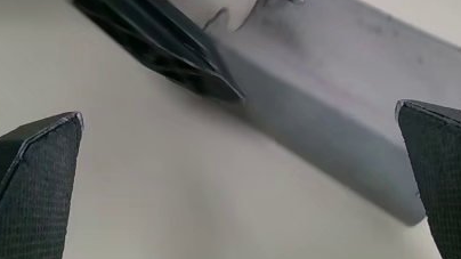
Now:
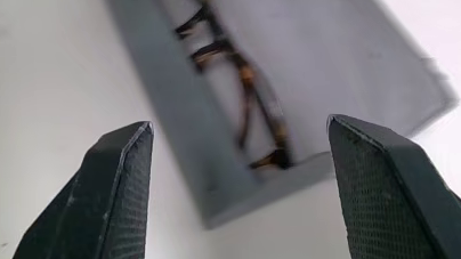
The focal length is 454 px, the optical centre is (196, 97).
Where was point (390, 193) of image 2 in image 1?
on the gripper
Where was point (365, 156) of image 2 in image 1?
on the gripper
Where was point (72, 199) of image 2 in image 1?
on the gripper
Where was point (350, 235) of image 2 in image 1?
on the gripper
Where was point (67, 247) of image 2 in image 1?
on the gripper
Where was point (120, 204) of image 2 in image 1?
on the gripper
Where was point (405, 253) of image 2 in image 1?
on the gripper
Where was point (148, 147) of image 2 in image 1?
on the gripper
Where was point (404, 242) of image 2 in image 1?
on the gripper
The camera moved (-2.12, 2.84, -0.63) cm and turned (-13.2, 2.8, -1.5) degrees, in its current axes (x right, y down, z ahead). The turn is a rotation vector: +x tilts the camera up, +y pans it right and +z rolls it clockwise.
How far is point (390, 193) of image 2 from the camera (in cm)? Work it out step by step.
Match in image 1: it moves with the camera, so can't triangulate
Depth by eye ≈ 7.1 cm
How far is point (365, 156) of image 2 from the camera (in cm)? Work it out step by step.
Match in image 1: it moves with the camera, so can't triangulate
Depth by eye ≈ 8.2 cm
